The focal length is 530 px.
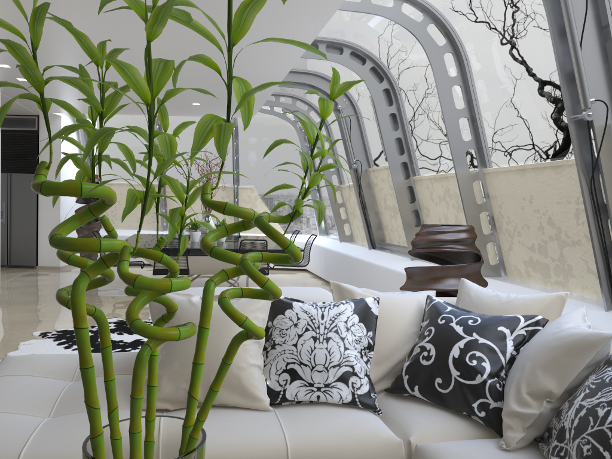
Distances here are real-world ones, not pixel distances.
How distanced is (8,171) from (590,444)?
10793 millimetres

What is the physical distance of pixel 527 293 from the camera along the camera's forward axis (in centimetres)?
419

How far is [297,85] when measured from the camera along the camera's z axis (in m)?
7.58

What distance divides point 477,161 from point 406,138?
1.56m

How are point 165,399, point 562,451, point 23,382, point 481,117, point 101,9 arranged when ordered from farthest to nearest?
point 481,117, point 23,382, point 165,399, point 562,451, point 101,9

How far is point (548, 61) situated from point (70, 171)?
9163 millimetres

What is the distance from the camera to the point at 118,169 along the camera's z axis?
1114cm

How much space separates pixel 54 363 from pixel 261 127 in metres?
8.43

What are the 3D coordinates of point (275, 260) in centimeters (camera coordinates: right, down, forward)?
(-5, 5, 85)

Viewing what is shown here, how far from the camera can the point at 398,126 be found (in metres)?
6.40

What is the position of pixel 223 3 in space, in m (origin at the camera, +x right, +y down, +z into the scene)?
(-0.64, -1.76, 4.12)

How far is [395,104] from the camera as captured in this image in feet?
20.7

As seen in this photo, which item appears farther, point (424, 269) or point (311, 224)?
point (311, 224)

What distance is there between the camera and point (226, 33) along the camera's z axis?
484cm

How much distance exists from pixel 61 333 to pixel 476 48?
4726mm

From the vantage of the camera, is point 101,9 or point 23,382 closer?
point 101,9

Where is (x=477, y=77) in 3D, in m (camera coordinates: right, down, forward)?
(1.51, -1.34, 4.67)

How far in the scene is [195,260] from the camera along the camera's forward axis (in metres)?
7.26

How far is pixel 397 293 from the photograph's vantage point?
2.82 meters

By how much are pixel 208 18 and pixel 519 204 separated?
13.2ft

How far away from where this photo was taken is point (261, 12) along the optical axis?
4.29 m

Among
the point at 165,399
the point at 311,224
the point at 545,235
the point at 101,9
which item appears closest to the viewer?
the point at 101,9

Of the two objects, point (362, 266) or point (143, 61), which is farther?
point (362, 266)
